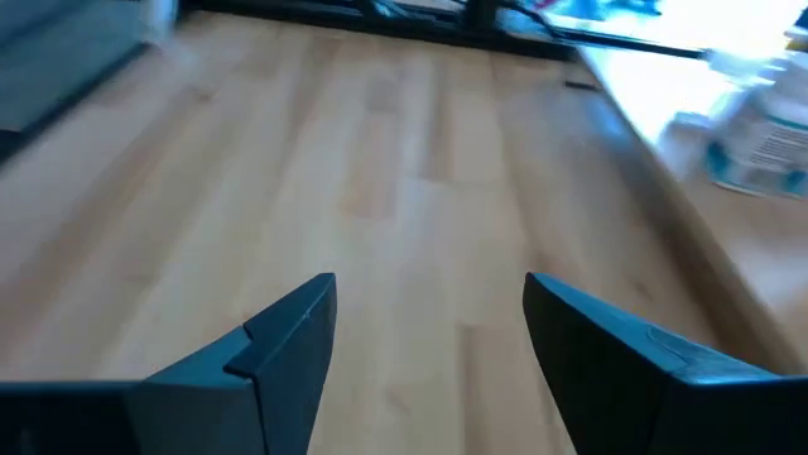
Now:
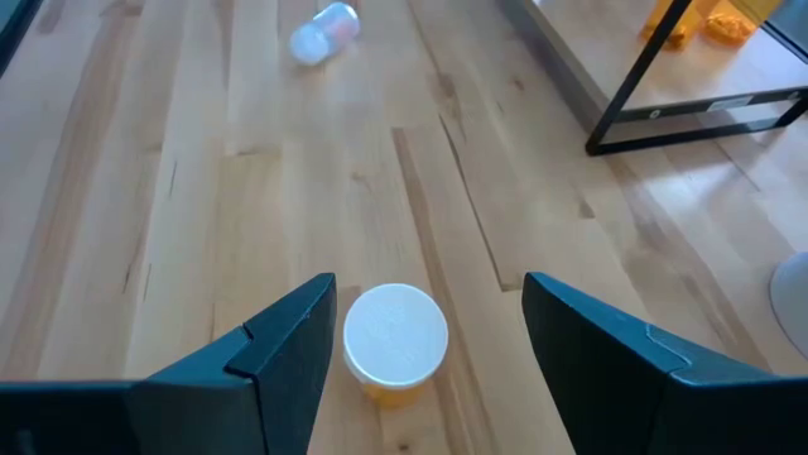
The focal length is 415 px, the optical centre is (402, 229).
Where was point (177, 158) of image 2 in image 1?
[167, 305]
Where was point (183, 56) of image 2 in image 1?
[234, 162]
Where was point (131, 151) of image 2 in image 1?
[118, 279]
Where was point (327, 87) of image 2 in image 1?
[389, 241]
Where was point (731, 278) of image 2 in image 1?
out of view
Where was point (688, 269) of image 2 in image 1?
out of view
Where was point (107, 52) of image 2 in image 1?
[156, 141]
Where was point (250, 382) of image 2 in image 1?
on the gripper
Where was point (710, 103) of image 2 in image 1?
out of view
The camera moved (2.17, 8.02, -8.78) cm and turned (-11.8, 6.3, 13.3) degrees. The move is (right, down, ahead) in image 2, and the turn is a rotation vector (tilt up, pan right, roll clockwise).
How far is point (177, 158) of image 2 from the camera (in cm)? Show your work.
In image 1: (167, 305)
Lens distortion: small
With the camera's turn undone = (167, 305) rotated by (11.8, -6.3, -13.3) degrees = (127, 281)
Shift in y = 281 - 158 = 123 px
Pixels from centre = 281 - 229 = 52 px
Depth = (focal length * move down - pixels from centre * move ahead) / shift = (415 * 8.02 - 52 * (-8.78)) / 123 = (3328.3 - (-456.56)) / 123 = 3784.86 / 123 = 30.8 cm
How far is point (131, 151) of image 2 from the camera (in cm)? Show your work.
In image 1: (118, 279)
Lens distortion: small
With the camera's turn undone = (118, 279) rotated by (11.8, -6.3, -13.3) degrees = (64, 268)
Shift in y = 268 - 151 = 117 px
Pixels from centre = 268 - 229 = 39 px
Depth = (focal length * move down - pixels from centre * move ahead) / shift = (415 * 8.02 - 39 * (-8.78)) / 117 = (3328.3 - (-342.42)) / 117 = 3670.72 / 117 = 31.4 cm
